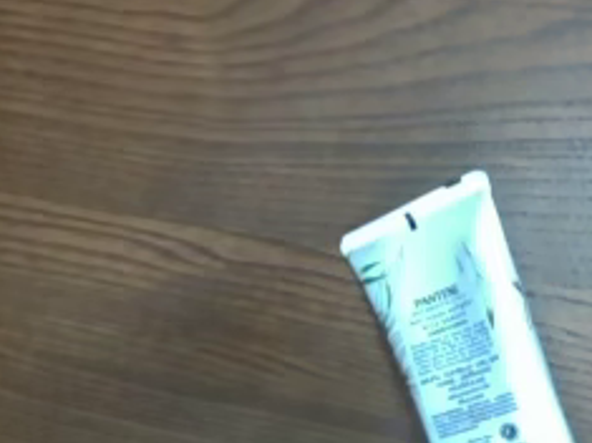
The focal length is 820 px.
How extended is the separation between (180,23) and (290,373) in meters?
0.174

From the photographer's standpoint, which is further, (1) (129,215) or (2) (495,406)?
(1) (129,215)

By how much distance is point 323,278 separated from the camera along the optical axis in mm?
380

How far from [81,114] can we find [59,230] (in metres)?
0.057

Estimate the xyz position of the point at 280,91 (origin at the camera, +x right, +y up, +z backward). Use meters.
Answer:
(-0.007, 0.060, -0.389)

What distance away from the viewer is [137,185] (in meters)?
0.396

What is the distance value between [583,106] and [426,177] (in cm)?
7.5

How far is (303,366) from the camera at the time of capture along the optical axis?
14.92 inches

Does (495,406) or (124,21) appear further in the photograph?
(124,21)

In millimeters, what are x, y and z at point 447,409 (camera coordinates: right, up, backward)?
(63, -78, -336)

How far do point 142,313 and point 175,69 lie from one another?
0.386ft

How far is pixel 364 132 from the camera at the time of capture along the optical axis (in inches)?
15.06

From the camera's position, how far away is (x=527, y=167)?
371 mm

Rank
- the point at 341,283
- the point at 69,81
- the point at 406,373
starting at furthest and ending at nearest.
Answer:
1. the point at 69,81
2. the point at 341,283
3. the point at 406,373

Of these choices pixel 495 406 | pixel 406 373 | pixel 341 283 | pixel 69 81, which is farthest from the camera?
pixel 69 81

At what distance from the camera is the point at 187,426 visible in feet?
1.263

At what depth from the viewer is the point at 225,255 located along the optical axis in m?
0.388

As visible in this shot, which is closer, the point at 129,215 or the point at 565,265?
the point at 565,265

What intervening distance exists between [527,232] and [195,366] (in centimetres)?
16.6

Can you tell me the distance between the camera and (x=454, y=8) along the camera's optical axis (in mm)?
381

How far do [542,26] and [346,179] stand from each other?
0.363ft

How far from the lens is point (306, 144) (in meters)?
0.386

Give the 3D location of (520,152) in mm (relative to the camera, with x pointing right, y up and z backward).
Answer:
(100, 30, -372)
